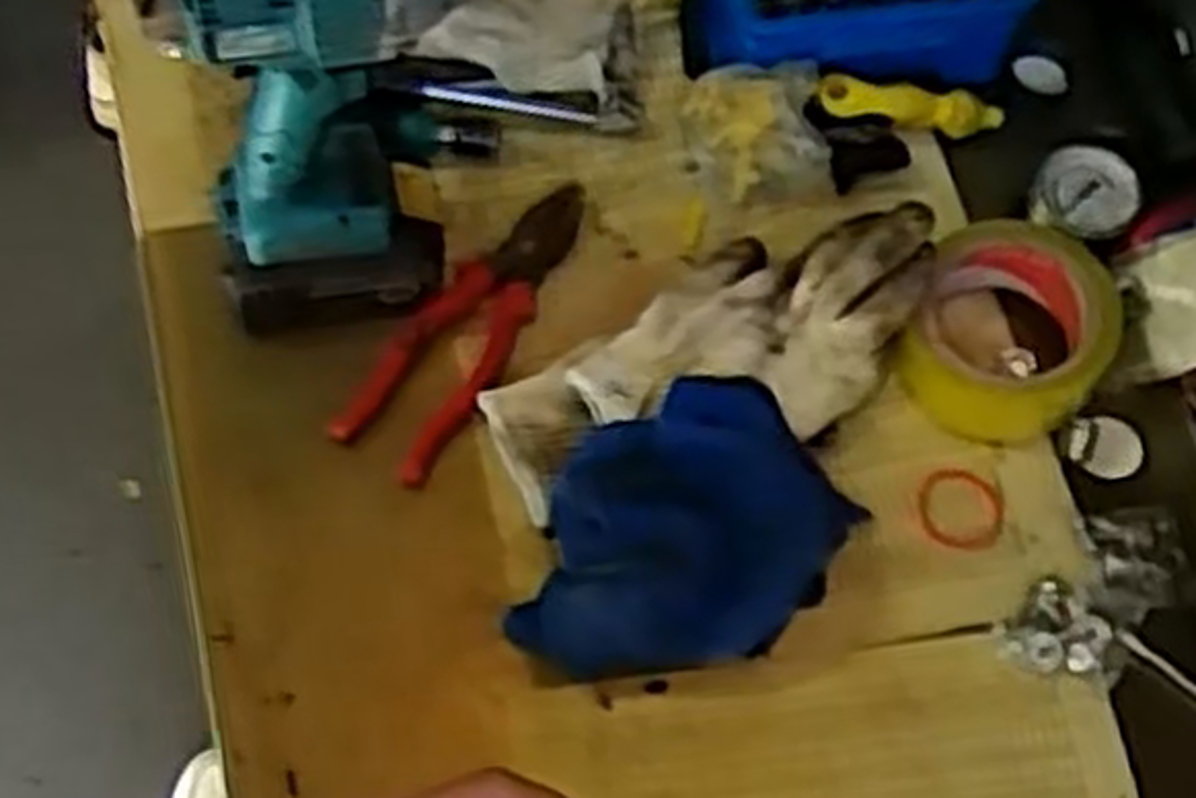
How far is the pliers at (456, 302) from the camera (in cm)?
82.7
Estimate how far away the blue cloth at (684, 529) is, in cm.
75.4
